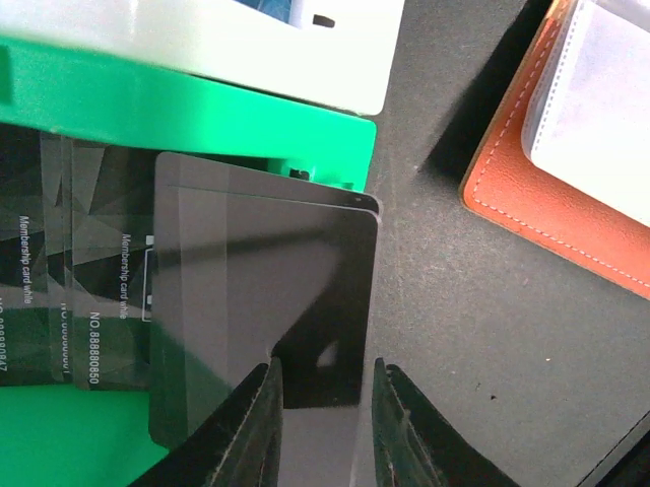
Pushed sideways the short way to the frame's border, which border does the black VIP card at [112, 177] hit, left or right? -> left
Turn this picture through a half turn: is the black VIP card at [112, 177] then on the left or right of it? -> right
